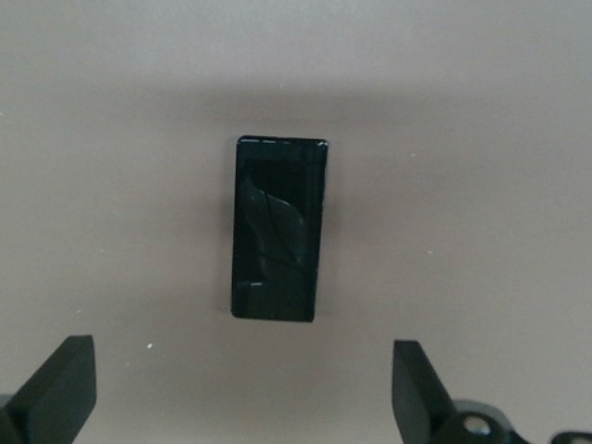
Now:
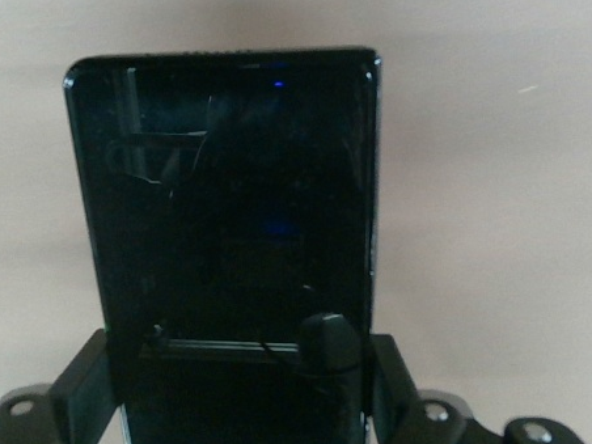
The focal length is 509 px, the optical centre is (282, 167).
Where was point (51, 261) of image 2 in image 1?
[28, 229]
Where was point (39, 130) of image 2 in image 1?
[33, 162]
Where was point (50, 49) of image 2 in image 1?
[44, 126]
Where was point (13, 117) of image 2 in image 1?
[22, 155]
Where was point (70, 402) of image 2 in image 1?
on the gripper
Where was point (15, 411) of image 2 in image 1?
on the gripper
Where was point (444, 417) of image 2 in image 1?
on the gripper
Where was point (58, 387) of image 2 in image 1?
on the gripper
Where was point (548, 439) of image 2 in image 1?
on the gripper
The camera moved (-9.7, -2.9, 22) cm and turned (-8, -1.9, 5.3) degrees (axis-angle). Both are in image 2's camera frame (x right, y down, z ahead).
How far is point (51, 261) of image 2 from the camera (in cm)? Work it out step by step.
Match in image 1: (28, 229)
Lens distortion: small
Corrected for the turn = (28, 229) rotated by (8, 1.9, -5.3) degrees = (55, 179)
Disparity in y = 179 - 261 = -82 px
Pixels from centre = 179 - 167 = 12 px
Depth = (focal length * move down - pixels from centre * move ahead) / disparity = (509 * (-2.9) - 12 * 22) / (-82) = (-1476.1 - 264) / (-82) = -1740.1 / (-82) = 21.2 cm
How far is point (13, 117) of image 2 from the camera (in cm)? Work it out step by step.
Match in image 1: (22, 155)
Lens distortion: small
Corrected for the turn = (22, 155) rotated by (8, 1.9, -5.3) degrees = (37, 107)
Disparity in x = 37 - 13 = 24 px
Pixels from centre = 37 - 282 = -245 px
Depth = (focal length * move right - pixels from centre * move ahead) / disparity = (509 * (-9.7) - (-245) * 22) / 24 = (-4937.3 - (-5390)) / 24 = 452.7 / 24 = 18.9 cm
